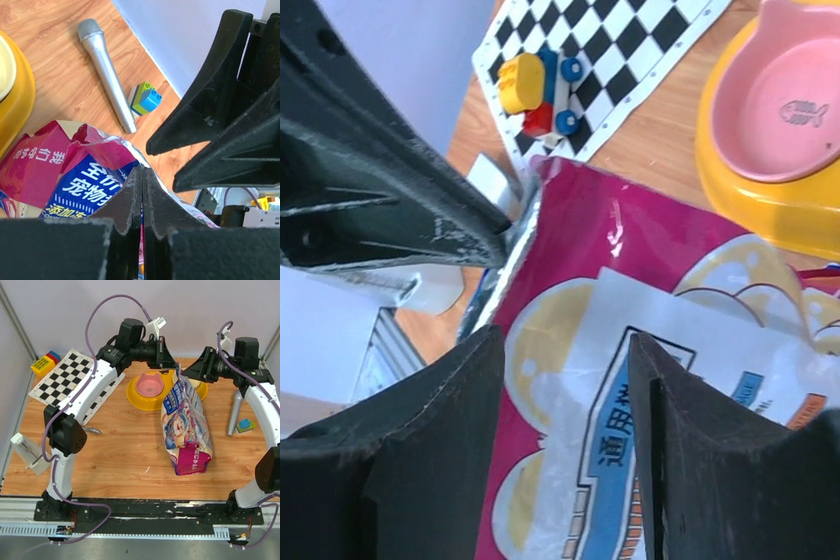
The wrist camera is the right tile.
**Question:** how much left or right till im lined up with the pink bowl at (801, 94)
In m, please. Use a full sentence.
**Answer:** The lateral shift required before the jaws line up with the pink bowl at (801, 94) is 0.17 m to the right.

**Question:** How far in front of the tool tip does the pink bowl at (801, 94) sit along the gripper's pointing direction, ignoring sideways offset (m)? Use a full sentence.
**Answer:** Along the tool axis, the pink bowl at (801, 94) sits beyond the tool tip by 0.27 m.

